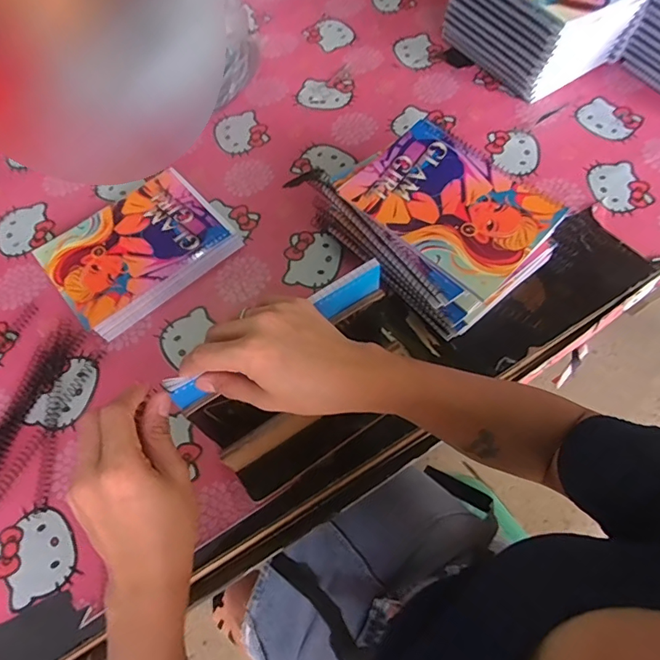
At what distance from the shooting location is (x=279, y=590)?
660 mm

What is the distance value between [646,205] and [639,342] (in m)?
1.140

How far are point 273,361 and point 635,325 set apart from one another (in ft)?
5.342

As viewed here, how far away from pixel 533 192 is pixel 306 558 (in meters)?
0.544

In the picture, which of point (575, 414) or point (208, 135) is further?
point (208, 135)

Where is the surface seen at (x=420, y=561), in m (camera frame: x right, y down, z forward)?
(0.108, 0.276, 0.559)

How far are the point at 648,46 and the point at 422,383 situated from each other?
674mm

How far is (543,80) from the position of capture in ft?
2.146

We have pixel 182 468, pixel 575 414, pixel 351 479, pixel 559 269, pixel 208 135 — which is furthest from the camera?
pixel 208 135

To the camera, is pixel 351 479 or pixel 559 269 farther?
pixel 559 269

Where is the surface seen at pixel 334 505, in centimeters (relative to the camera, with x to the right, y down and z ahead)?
(0.5, 17.9, 48.1)

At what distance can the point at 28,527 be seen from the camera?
17.93 inches

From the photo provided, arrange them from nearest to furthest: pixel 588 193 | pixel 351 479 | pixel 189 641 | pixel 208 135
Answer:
1. pixel 351 479
2. pixel 588 193
3. pixel 208 135
4. pixel 189 641

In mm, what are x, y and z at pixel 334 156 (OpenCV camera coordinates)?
(6, -243, 657)

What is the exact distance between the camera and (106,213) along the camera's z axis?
596 mm

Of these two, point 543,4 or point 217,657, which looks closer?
point 543,4

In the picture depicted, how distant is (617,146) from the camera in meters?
0.651

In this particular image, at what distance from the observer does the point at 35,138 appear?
696mm

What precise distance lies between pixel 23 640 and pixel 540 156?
0.792m

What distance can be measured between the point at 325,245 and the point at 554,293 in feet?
0.914

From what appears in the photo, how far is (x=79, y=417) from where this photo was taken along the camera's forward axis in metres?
0.505

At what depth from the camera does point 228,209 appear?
0.621 metres

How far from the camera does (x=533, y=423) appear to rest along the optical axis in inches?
15.30
